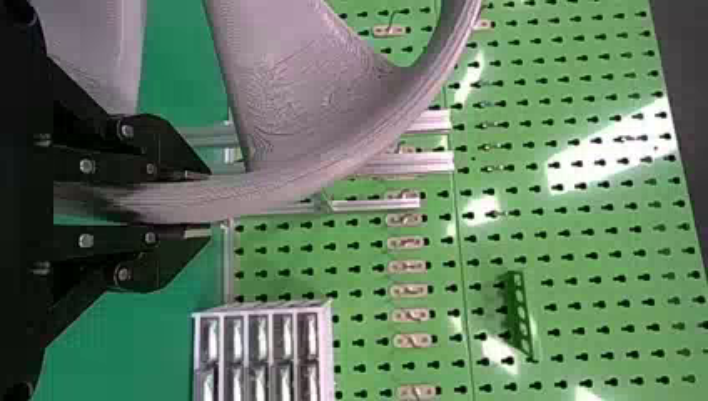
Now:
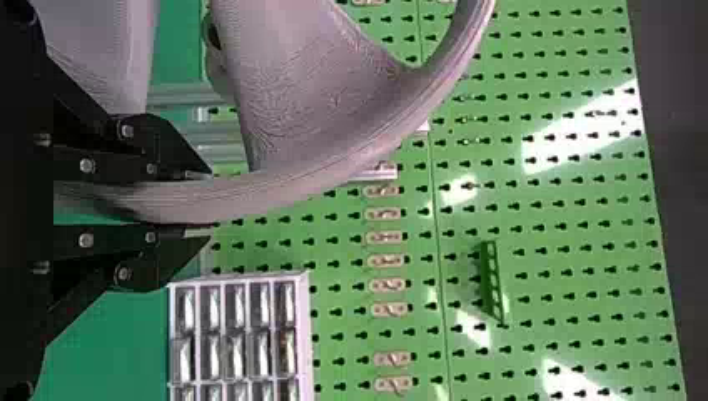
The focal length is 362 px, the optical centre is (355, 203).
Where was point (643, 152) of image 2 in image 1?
[678, 178]
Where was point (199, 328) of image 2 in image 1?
[223, 359]
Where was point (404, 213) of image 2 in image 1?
[427, 241]
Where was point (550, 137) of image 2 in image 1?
[577, 164]
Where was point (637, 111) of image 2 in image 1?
[669, 135]
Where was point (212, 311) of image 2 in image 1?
[236, 342]
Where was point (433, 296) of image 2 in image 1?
[458, 328]
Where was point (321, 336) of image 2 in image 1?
[343, 367]
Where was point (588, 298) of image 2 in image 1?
[625, 332]
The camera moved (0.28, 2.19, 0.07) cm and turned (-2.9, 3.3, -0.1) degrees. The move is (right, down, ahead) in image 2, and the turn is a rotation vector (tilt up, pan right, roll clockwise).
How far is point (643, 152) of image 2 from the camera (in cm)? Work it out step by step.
Match in image 1: (678, 178)
Lens distortion: small
Without the rotation = (678, 178) rotated by (2.9, -3.3, 0.1) degrees = (644, 162)
Disparity in y = 162 - 152 = 10 px
Pixels from centre = 162 - 203 = -41 px
Depth = (focal length * move down - pixels from centre * move ahead) / disparity = (362 * 2.19 - (-41) * 0.07) / 10 = (792.78 - (-2.87)) / 10 = 795.65 / 10 = 79.6 cm
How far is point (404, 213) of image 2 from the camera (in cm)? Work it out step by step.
Match in image 1: (427, 241)
Lens distortion: small
Without the rotation = (427, 241) rotated by (2.9, -3.3, 0.1) degrees = (405, 222)
Disparity in y = 222 - 213 = 9 px, too small to triangulate
Depth ~ 78.3 cm
